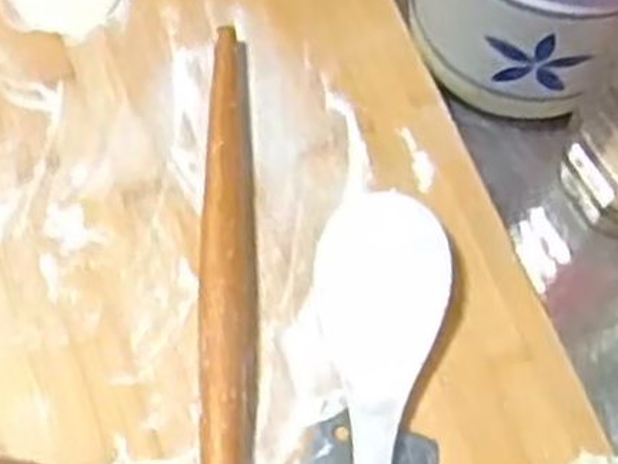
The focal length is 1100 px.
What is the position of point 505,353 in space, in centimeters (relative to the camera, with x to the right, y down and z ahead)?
(10.3, 6.4, 58.5)

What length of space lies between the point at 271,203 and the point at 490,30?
144 mm

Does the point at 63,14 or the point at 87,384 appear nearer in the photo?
the point at 87,384

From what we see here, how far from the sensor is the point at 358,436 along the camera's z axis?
54.0 centimetres

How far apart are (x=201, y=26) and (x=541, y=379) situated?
277 mm

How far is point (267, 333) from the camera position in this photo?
0.58 meters

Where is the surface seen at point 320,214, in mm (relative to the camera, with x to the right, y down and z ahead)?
(6, -9, 610)

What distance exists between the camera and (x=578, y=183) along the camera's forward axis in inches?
24.88

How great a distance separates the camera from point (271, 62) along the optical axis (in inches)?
25.11

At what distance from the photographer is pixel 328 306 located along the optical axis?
56.4cm

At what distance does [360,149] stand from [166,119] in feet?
0.36

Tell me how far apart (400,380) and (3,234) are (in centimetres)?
22.5

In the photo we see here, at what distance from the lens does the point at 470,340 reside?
0.58 metres

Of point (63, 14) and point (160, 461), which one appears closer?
point (160, 461)

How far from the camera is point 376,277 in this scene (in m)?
0.56

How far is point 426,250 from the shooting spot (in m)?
0.56

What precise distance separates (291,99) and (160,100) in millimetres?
74

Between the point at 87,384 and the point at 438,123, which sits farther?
the point at 438,123

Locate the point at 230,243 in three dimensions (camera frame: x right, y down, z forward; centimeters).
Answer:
(-4.0, 0.6, 56.8)

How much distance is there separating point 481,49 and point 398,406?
0.657 feet

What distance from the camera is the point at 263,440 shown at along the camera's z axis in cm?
54.5
